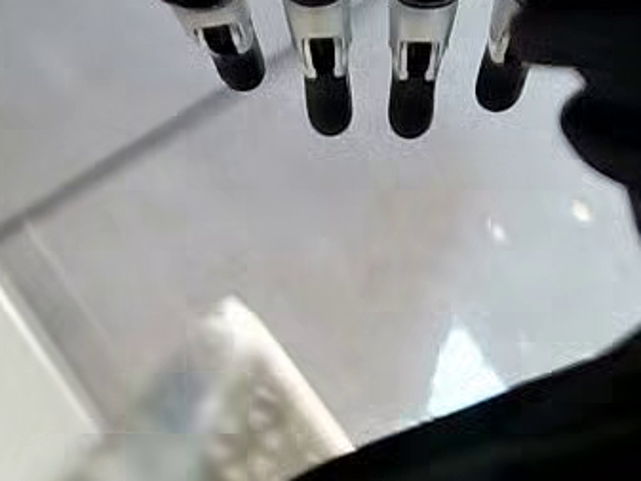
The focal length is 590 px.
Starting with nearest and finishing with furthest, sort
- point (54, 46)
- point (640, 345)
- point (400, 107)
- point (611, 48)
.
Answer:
point (611, 48) → point (640, 345) → point (400, 107) → point (54, 46)

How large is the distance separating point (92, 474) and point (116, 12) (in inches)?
14.30

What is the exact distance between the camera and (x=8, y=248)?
16.78 inches

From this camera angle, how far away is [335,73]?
0.519 ft

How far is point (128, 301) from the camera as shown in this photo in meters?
0.437

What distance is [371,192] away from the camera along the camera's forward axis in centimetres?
45.1

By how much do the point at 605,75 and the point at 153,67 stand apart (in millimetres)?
416

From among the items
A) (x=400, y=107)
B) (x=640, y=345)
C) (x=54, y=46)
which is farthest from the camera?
(x=54, y=46)

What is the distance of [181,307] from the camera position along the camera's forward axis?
441mm

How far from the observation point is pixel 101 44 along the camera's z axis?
1.403ft

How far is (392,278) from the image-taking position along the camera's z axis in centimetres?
45.5

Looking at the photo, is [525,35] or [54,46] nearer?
[525,35]

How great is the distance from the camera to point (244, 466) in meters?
0.228

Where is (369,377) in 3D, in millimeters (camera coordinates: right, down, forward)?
(39, 103, 457)

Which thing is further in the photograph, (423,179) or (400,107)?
(423,179)

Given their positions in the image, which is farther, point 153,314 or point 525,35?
point 153,314

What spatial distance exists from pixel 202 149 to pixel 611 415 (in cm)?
37.3

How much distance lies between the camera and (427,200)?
0.453 m

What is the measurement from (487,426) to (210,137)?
1.178 feet

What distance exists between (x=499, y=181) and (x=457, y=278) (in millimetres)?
84

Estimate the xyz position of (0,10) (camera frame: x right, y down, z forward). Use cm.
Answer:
(-21.6, -15.8, 42.1)

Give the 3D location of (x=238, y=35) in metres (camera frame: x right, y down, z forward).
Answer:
(-0.020, -0.050, 0.144)

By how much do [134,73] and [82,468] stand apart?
1.101 feet
